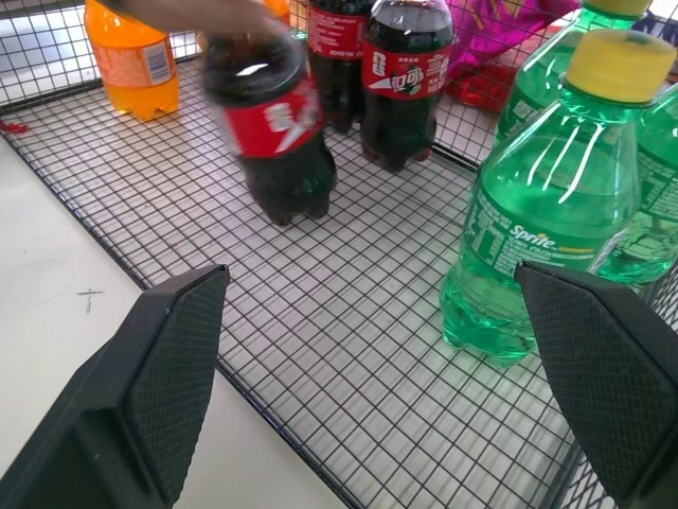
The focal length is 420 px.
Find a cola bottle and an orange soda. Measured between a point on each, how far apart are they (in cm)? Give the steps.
Cola bottle: at (408, 39), depth ~ 26.7 cm
Orange soda: at (132, 53), depth ~ 33.0 cm
Gap across the image ~ 20.8 cm
Depth gap = 33.0 - 26.7 = 6.3 cm
Total distance = sqrt(gap across the image**2 + depth gap**2) = sqrt(20.8**2 + 6.3**2) = 21.7 cm
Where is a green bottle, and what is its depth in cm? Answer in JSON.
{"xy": [556, 196], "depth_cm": 15.2}
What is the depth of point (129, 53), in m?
0.328
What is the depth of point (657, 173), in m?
0.213
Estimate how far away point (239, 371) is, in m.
0.214
